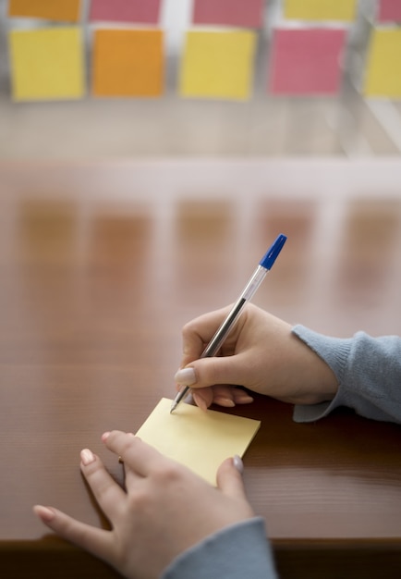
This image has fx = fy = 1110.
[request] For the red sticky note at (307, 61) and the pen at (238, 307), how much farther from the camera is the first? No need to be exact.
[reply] 56 cm
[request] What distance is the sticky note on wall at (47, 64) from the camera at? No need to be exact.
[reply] 119 cm
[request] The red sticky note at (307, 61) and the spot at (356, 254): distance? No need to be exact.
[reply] 46 cm
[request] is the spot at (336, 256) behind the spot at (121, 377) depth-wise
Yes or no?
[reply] yes
